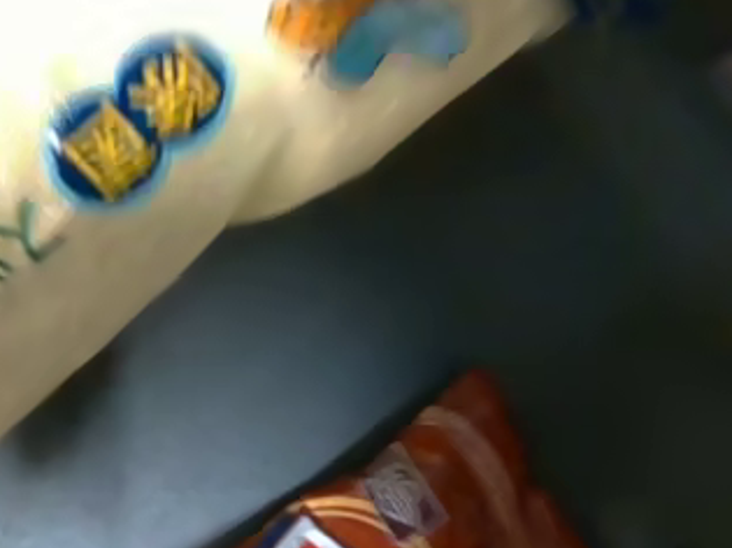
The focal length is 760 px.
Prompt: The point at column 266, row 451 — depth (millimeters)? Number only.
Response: 110

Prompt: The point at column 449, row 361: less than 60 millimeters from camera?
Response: No

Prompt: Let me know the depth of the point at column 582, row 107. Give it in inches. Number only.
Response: 4.2

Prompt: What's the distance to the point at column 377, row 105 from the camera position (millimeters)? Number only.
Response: 83

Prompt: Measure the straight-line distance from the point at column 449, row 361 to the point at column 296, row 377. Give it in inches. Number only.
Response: 0.9

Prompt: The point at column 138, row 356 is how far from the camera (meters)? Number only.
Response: 0.104

